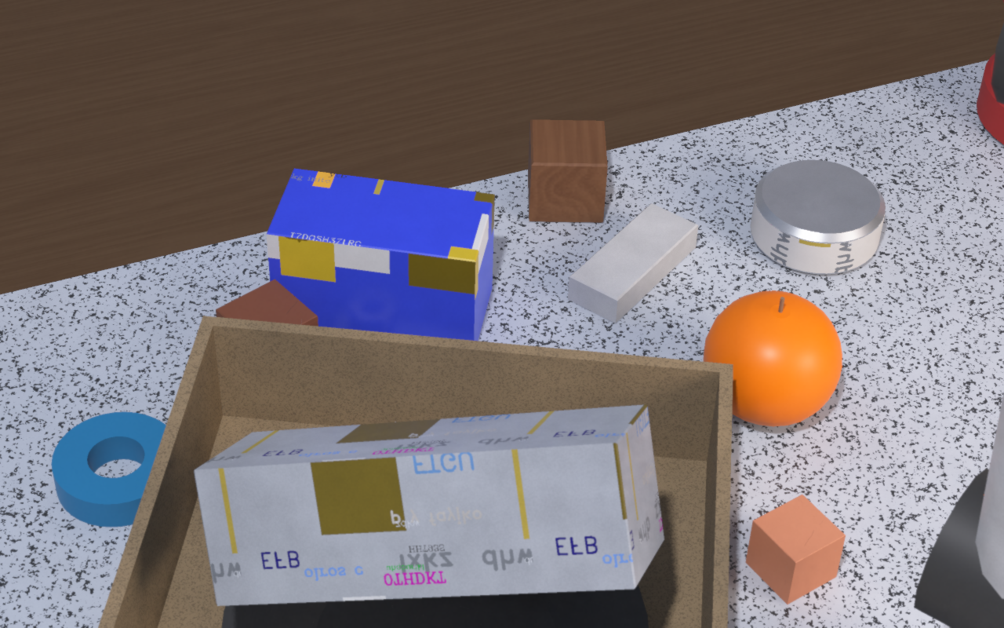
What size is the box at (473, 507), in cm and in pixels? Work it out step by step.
Physical size ~ 21.9 cm
Opposite edges: (203, 527), (658, 495)
Size in pixels = sqrt((658 - 203)**2 + (527 - 495)**2) = 456 px
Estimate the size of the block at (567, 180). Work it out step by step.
Physical size ~ 6.7 cm
Opposite edges: (567, 221), (568, 120)
Size in pixels = sqrt((568 - 567)**2 + (221 - 120)**2) = 101 px
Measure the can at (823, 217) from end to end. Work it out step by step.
Physical size ~ 8.3 cm
Opposite edges: (753, 207), (881, 227)
Size in pixels = sqrt((881 - 753)**2 + (227 - 207)**2) = 130 px
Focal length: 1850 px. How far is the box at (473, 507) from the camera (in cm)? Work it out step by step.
Depth = focal length * physical size / size in pixels = 1850 * 21.9 / 456 = 88.8 cm
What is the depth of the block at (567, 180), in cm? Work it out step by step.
Depth = focal length * physical size / size in pixels = 1850 * 6.7 / 101 = 122.7 cm
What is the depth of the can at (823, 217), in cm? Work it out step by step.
Depth = focal length * physical size / size in pixels = 1850 * 8.3 / 130 = 118.1 cm
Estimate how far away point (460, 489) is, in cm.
85.4
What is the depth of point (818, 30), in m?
2.812
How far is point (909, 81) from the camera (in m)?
1.369
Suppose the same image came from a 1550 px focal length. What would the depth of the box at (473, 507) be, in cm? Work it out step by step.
Depth = focal length * physical size / size in pixels = 1550 * 21.9 / 456 = 74.4 cm
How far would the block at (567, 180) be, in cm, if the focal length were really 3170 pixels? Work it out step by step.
Depth = focal length * physical size / size in pixels = 3170 * 6.7 / 101 = 210.3 cm
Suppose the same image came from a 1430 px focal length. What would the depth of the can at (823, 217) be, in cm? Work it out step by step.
Depth = focal length * physical size / size in pixels = 1430 * 8.3 / 130 = 91.3 cm
